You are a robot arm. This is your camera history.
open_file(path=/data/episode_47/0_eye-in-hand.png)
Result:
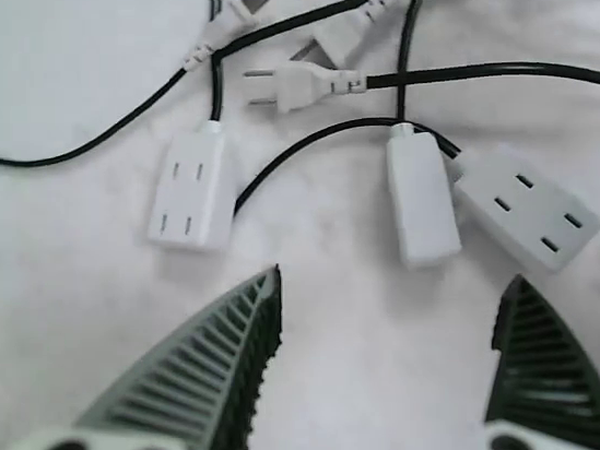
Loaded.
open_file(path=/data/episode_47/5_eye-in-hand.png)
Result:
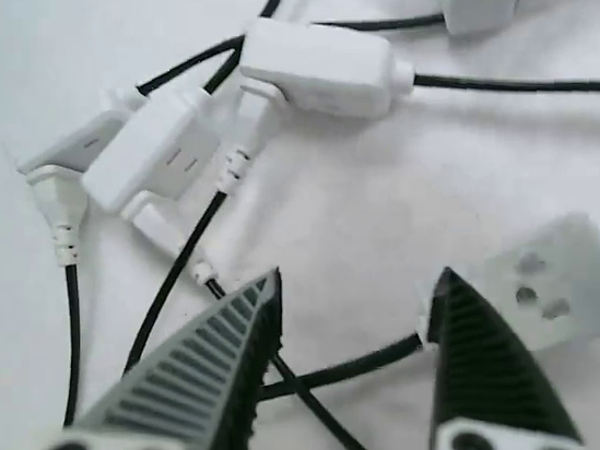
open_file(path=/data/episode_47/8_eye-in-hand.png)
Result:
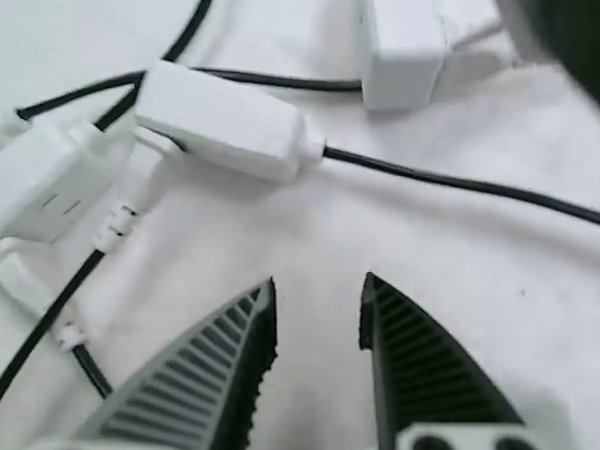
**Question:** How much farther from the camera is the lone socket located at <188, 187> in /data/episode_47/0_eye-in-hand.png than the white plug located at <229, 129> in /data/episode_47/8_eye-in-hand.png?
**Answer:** 58 mm

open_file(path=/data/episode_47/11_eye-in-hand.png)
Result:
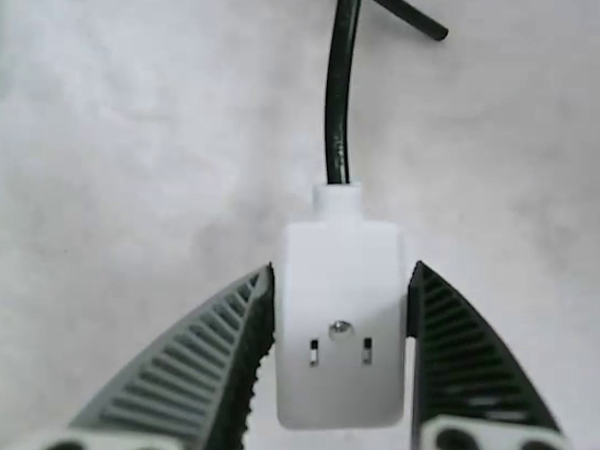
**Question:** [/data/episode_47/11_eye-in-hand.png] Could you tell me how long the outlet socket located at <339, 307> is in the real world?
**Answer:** ~55 mm

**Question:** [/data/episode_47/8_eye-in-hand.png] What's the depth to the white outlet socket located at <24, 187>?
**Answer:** ~141 mm

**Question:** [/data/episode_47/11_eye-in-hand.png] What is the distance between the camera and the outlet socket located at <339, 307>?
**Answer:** ~113 mm

